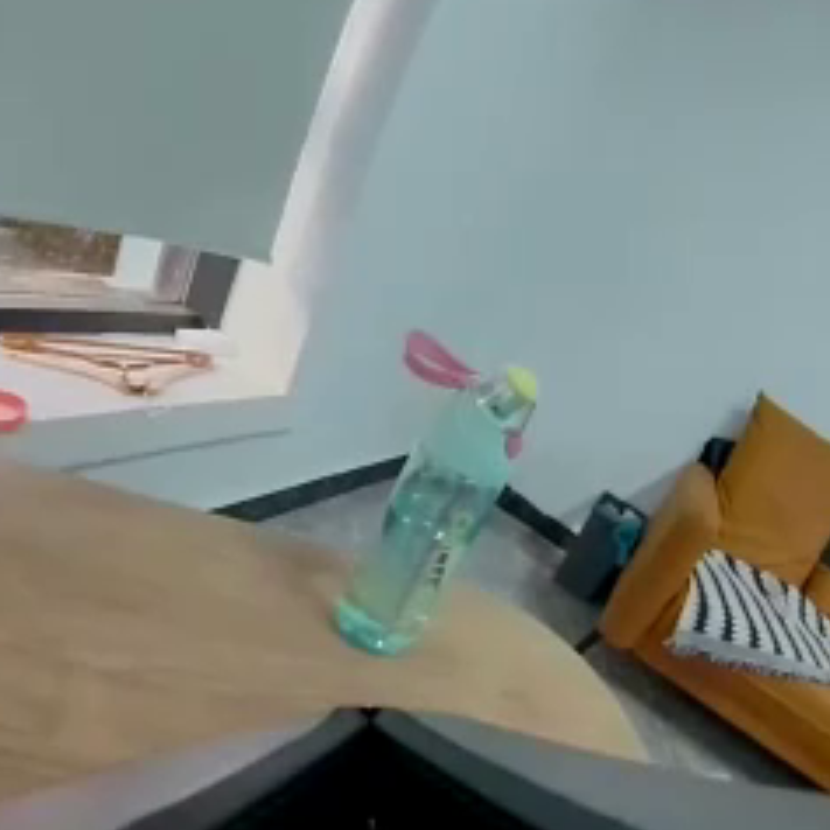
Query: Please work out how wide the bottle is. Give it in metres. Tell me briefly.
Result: The bottle has a width of 0.072 meters.
